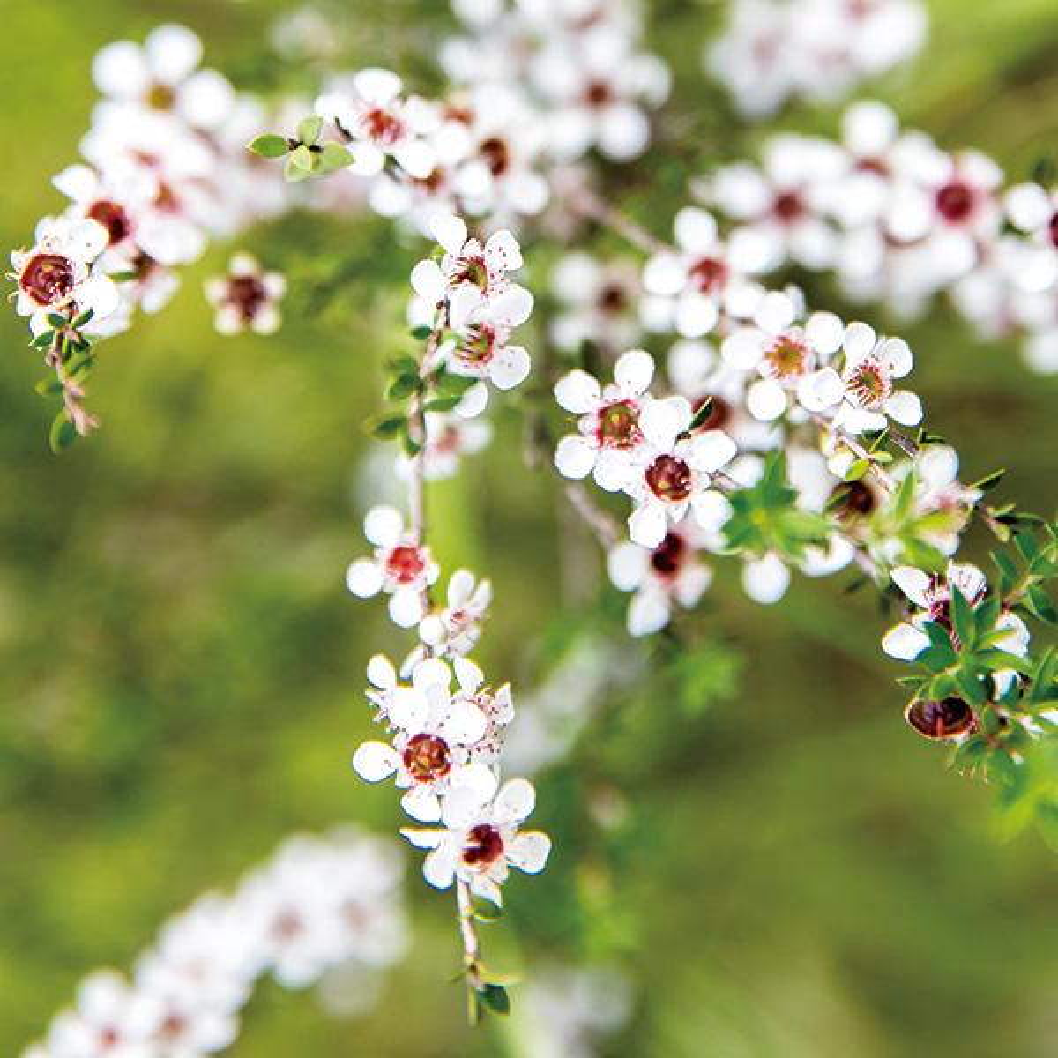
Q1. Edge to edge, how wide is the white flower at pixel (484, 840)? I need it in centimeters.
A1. 1.2 centimetres

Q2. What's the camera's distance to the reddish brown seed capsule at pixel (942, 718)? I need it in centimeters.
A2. 14.6 centimetres

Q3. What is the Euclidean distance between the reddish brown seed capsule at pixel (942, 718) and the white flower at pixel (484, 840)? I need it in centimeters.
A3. 4.5 centimetres

